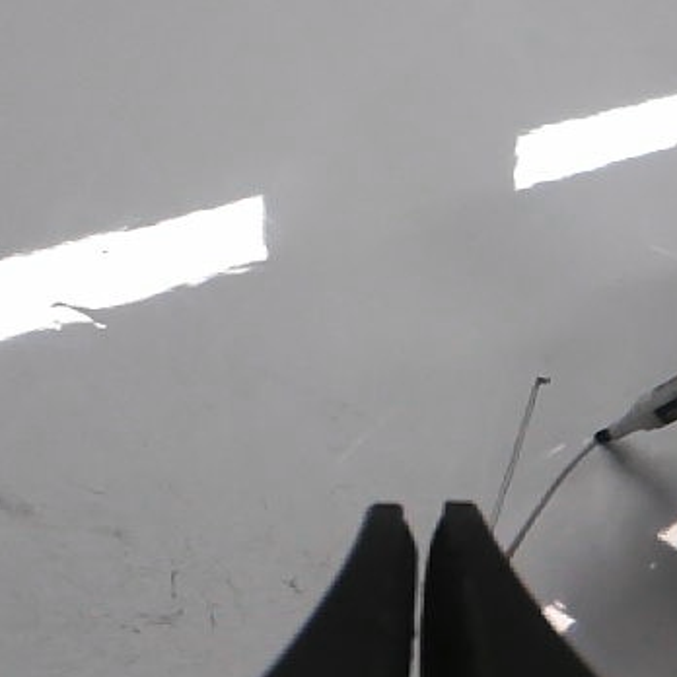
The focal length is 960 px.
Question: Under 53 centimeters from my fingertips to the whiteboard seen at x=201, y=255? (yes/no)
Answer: Yes.

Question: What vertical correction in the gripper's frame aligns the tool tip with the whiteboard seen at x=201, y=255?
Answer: 3.2 centimeters down.

